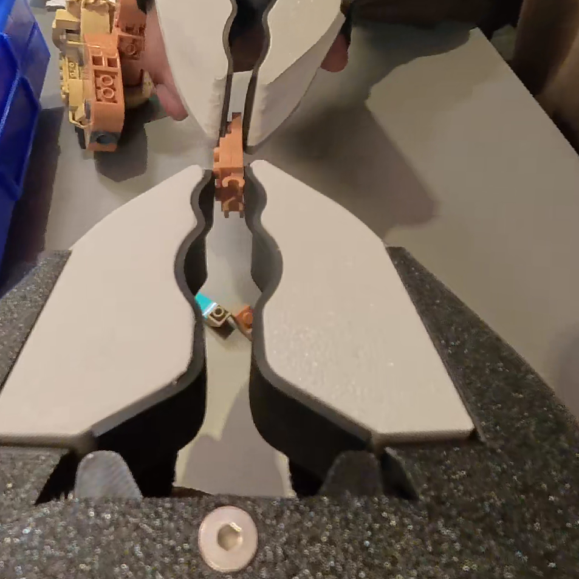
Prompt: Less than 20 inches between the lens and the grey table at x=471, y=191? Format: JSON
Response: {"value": true}

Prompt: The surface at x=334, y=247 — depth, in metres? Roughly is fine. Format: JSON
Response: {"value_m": 0.10}

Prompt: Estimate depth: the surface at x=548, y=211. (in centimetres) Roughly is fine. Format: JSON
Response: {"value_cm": 25}

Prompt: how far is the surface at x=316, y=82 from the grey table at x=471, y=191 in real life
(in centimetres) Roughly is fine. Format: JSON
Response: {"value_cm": 13}

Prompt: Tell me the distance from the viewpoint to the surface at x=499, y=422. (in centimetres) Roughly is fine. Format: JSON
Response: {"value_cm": 7}

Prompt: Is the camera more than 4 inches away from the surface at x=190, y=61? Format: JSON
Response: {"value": true}

